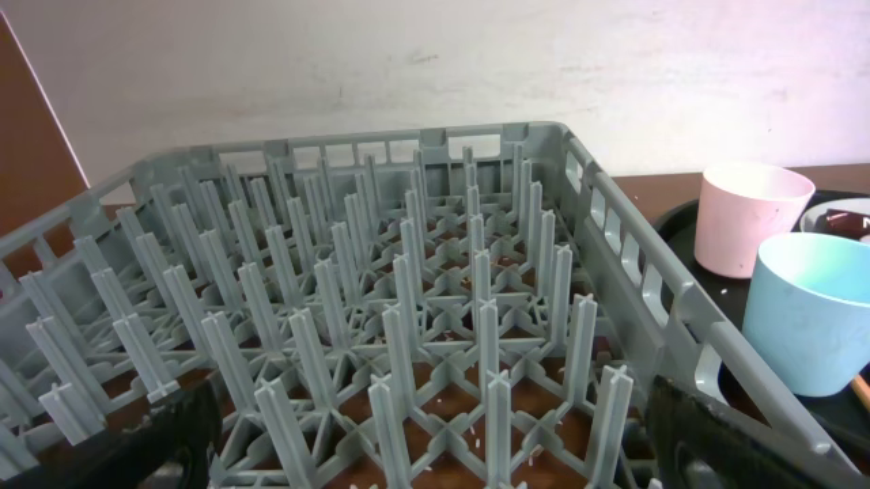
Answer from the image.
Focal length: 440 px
If the two vertical halves of the frame changed places, would the light-blue cup at (808, 306) be found to the left of the centre line?
yes
Does the pink cup at (780, 189) miss out on being the less distant of it and the light-blue cup at (808, 306) from the lens?
yes
After giving the photo a quarter turn to the left, is the gripper above or below the pink cup at (780, 189)?
below
